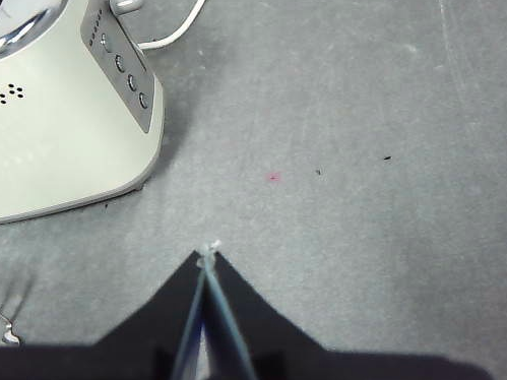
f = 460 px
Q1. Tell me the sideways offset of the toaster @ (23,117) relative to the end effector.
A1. 132 millimeters left.

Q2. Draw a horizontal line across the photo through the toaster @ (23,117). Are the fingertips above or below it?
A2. Below.

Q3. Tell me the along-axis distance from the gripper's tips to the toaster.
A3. 199 millimeters.

